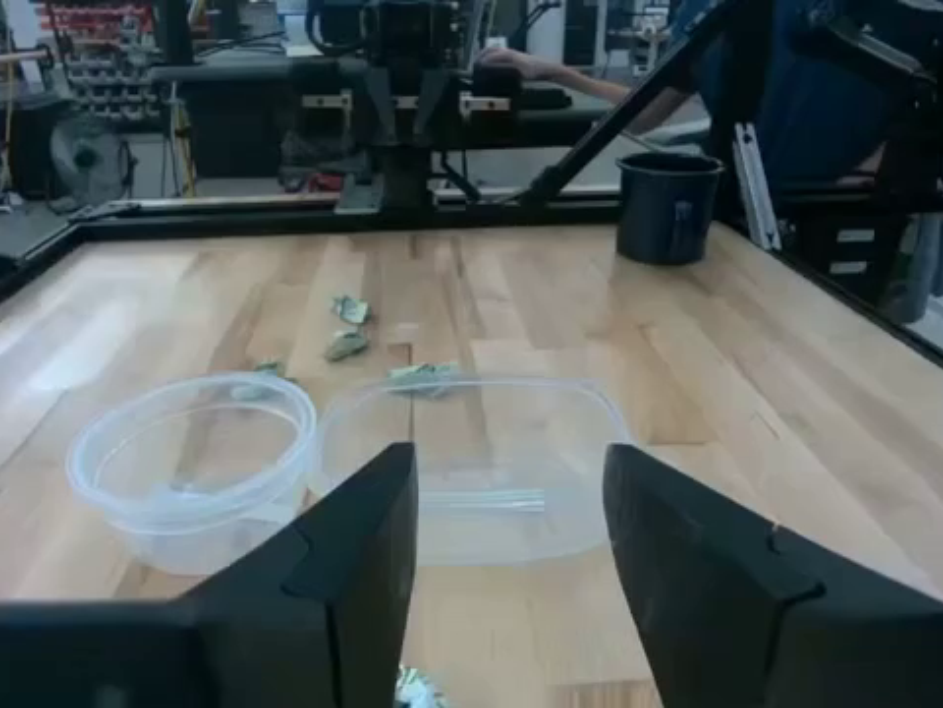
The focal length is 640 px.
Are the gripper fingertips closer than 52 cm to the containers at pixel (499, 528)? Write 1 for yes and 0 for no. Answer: 1
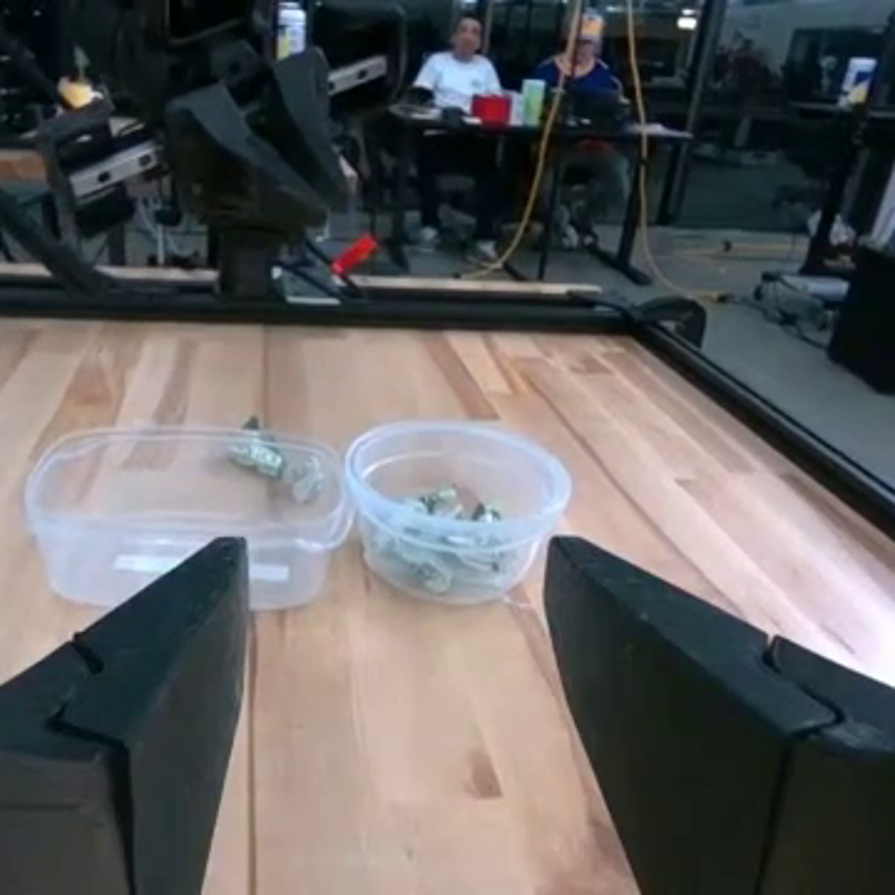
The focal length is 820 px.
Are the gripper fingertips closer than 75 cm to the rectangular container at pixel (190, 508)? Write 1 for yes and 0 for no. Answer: 1
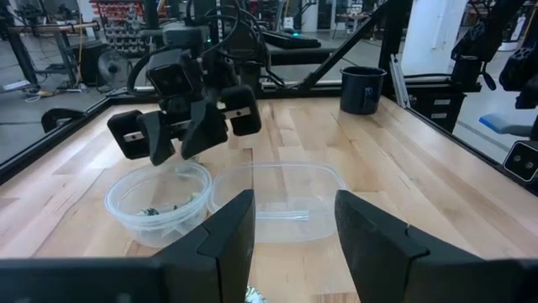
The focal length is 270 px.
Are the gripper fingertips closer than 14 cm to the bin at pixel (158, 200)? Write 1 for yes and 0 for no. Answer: 0
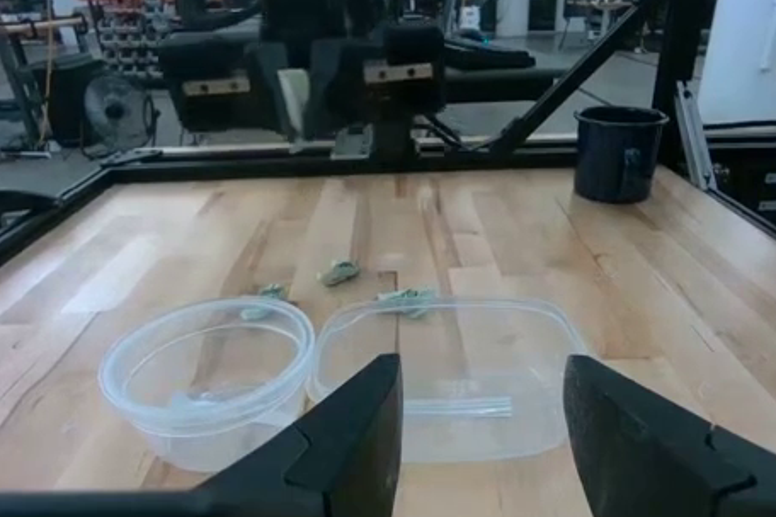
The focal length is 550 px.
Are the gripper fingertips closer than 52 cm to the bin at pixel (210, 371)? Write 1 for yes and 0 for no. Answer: 1
